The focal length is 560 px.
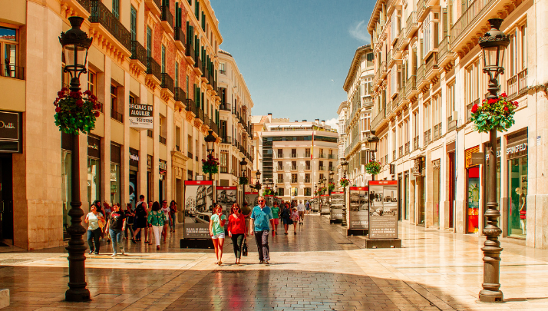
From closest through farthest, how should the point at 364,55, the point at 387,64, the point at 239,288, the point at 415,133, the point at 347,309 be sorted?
the point at 347,309 < the point at 239,288 < the point at 415,133 < the point at 387,64 < the point at 364,55

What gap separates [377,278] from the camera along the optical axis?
38.2 ft

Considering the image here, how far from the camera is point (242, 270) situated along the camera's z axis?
43.4 feet

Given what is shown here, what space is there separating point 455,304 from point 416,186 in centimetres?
2986

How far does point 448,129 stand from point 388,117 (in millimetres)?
19023

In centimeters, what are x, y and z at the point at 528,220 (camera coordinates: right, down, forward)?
(854, 219, 1827)

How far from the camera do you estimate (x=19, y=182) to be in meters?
18.2

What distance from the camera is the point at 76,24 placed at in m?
9.75

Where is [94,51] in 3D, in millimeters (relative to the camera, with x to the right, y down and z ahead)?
(-7360, -4237, 23331)

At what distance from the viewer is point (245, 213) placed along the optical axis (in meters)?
22.2

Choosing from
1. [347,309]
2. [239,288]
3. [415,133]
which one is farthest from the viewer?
[415,133]

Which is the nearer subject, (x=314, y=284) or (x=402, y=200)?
(x=314, y=284)

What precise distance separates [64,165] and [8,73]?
3.95 meters

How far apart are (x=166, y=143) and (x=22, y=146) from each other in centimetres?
1850

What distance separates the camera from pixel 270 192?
71119mm

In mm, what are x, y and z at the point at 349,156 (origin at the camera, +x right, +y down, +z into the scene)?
(10403, 112, 76122)

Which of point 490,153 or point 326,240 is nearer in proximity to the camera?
point 490,153

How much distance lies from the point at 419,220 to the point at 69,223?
77.8 ft

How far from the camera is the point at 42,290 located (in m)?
10.0

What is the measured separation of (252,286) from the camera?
10683 mm

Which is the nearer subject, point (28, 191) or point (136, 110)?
point (28, 191)

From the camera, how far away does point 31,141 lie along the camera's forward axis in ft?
60.5

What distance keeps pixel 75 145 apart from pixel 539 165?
1450cm
